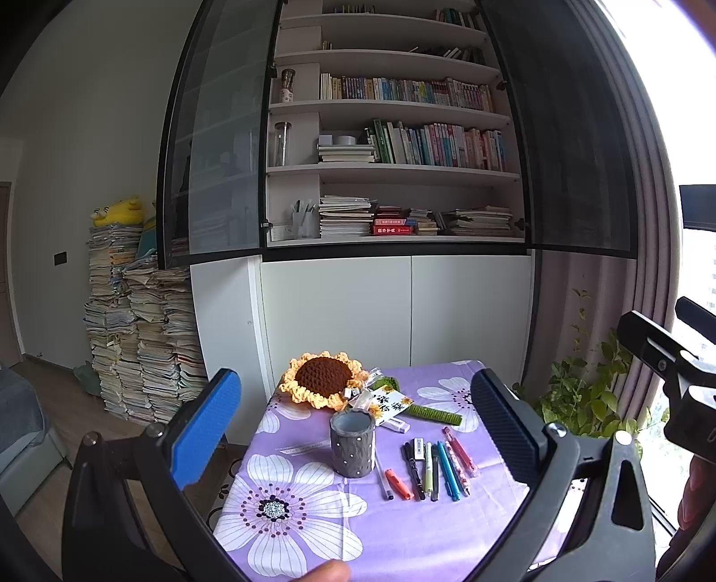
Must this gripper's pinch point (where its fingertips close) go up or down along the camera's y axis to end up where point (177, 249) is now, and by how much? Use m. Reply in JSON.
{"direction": "up", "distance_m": 0.118}

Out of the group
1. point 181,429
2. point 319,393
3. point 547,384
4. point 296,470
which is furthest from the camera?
point 547,384

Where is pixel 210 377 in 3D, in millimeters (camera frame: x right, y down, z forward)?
(-570, 323, 903)

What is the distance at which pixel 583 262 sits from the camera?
2.415 ft

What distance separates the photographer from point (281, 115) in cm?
89.0

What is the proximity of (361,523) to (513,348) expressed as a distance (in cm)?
100.0

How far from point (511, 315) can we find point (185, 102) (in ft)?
4.13

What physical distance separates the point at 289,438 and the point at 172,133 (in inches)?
25.04

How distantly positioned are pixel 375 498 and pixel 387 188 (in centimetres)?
118.0

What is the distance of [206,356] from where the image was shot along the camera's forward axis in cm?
88.9

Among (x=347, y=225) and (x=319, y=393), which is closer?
(x=319, y=393)

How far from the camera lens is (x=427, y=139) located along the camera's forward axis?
1.01 metres

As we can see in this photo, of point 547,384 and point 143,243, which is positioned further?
point 143,243

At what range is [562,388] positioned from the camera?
609 mm

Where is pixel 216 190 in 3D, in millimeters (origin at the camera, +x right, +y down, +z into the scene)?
(-358, -255, 585)

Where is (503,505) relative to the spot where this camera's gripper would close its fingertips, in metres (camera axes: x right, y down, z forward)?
(0.211, 0.277, 0.139)

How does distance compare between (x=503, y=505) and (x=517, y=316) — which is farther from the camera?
(x=517, y=316)

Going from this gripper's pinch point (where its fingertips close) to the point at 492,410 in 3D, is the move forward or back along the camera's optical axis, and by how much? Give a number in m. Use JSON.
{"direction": "back", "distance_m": 0.042}

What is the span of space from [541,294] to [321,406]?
999mm

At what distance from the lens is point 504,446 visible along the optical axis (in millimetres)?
76

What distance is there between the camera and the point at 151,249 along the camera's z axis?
0.92m

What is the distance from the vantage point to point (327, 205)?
948 mm

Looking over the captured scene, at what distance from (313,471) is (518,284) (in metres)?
0.99

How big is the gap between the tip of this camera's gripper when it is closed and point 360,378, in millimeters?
520

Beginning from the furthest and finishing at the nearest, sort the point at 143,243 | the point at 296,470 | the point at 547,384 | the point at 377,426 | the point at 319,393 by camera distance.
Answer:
the point at 143,243 → the point at 547,384 → the point at 319,393 → the point at 377,426 → the point at 296,470

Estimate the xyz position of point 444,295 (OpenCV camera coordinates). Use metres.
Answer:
(0.308, 0.011, 0.965)

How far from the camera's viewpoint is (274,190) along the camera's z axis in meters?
0.94
